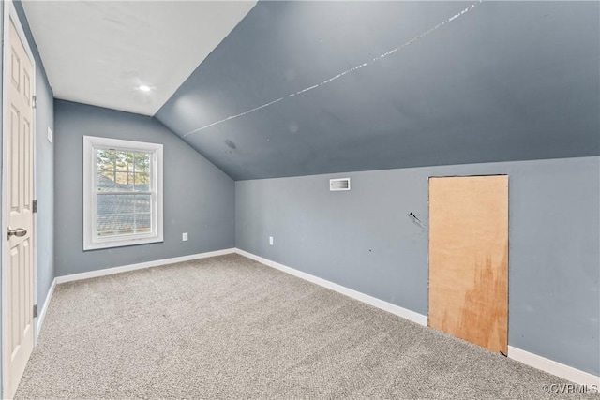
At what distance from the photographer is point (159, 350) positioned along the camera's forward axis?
6.24 feet

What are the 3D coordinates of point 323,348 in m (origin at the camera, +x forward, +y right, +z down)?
(1.93, 0.17, 1.03)

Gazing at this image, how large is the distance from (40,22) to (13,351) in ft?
6.75

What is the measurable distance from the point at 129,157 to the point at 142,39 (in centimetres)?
226

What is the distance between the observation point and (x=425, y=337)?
206 centimetres

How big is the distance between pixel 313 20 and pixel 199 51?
1110 mm

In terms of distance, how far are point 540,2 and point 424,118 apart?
809mm

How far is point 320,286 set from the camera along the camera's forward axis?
316 cm

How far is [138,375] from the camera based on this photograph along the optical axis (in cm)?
165

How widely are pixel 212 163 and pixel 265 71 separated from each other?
2.71 m

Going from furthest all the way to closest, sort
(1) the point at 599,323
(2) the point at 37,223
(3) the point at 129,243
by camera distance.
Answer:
1. (3) the point at 129,243
2. (2) the point at 37,223
3. (1) the point at 599,323

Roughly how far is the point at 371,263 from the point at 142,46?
2673 mm

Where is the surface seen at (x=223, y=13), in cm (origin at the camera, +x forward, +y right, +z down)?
(177, -49, -119)

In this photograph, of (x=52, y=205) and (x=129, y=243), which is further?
(x=129, y=243)

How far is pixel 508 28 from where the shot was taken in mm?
1163

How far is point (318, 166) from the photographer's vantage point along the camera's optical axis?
302 cm

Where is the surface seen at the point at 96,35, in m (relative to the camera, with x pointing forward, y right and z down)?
(2.01, -1.48, -1.19)

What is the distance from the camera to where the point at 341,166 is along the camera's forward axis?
9.23 ft

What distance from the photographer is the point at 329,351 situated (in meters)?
1.89

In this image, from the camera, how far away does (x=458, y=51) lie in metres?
1.34

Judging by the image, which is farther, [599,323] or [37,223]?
[37,223]

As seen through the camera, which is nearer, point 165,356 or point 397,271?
point 165,356

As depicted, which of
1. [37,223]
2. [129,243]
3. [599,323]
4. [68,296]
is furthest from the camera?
[129,243]
